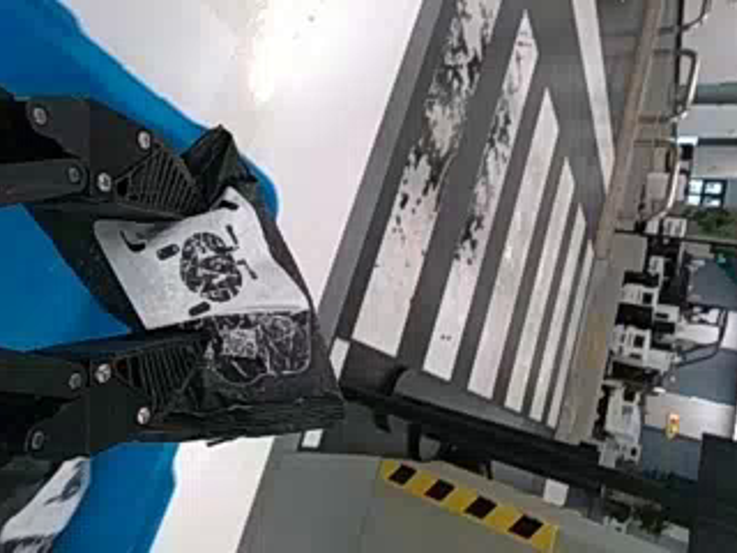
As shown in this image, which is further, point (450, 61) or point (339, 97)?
point (450, 61)

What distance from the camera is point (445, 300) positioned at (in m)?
2.70

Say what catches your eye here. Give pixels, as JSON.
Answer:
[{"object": "labelled packet", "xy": [254, 270]}]

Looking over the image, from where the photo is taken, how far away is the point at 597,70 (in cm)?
488.2

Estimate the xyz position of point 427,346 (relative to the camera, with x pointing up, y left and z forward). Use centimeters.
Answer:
(-36.4, -30.4, 260.3)

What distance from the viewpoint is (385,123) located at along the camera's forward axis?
1951 millimetres

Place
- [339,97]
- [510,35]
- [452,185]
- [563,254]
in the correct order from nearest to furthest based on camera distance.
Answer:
[339,97]
[452,185]
[510,35]
[563,254]

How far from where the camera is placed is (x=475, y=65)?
255.3 centimetres

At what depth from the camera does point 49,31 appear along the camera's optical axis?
225mm

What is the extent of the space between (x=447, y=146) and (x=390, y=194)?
553 mm

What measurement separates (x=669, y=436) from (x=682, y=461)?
1.829ft

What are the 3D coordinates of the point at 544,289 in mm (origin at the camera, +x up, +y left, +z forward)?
(-113, -1580, 4497)

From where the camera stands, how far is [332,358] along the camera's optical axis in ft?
6.25

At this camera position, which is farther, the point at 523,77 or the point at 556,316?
the point at 556,316

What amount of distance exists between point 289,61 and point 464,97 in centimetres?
223.3

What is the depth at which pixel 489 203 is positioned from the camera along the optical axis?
9.926ft

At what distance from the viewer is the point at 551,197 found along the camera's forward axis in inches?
165.36

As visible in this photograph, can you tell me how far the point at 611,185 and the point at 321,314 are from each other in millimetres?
5894
